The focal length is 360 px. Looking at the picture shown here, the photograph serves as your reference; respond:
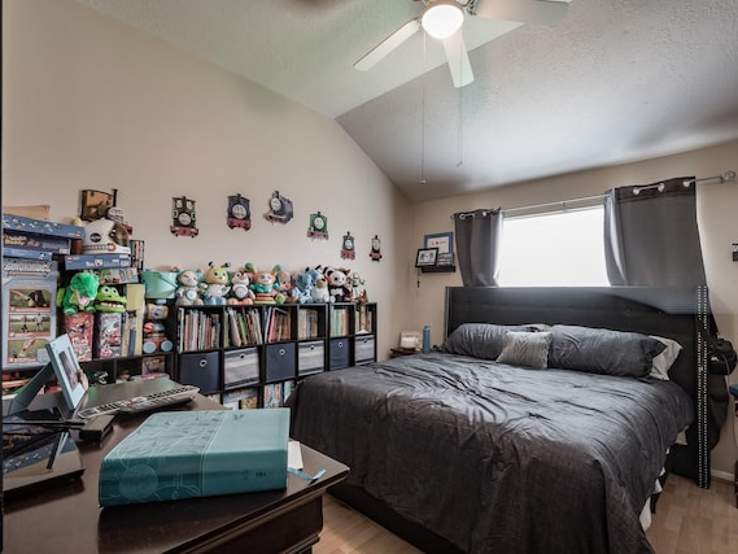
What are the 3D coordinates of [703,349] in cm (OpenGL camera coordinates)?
(223, -48, -238)

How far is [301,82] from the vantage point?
2.86 m

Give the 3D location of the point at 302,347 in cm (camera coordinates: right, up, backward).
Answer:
(-55, -58, -302)

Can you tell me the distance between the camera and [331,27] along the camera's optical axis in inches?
88.4

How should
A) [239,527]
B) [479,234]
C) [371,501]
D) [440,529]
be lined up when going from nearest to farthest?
[239,527] → [440,529] → [371,501] → [479,234]

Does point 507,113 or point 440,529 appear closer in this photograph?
point 440,529

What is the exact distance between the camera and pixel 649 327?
2.64 metres

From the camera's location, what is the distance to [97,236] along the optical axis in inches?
80.4

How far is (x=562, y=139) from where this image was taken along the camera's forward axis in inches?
112

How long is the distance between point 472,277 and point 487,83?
178 centimetres

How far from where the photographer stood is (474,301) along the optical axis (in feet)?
11.9

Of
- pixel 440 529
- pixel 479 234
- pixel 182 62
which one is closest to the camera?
pixel 440 529

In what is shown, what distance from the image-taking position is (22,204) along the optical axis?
1.90m

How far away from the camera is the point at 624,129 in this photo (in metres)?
2.58

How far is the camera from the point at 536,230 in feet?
11.2

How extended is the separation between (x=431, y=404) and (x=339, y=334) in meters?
1.66

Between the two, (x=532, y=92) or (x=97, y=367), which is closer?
(x=97, y=367)

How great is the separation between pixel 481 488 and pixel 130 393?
1.34 m

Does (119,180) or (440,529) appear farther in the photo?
(119,180)

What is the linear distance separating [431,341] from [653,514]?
2.30 m

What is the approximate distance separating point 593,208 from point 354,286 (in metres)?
2.22

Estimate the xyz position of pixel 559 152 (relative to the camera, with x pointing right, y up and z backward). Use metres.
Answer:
(1.59, 1.04, -2.99)

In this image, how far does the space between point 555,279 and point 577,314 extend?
1.28 feet
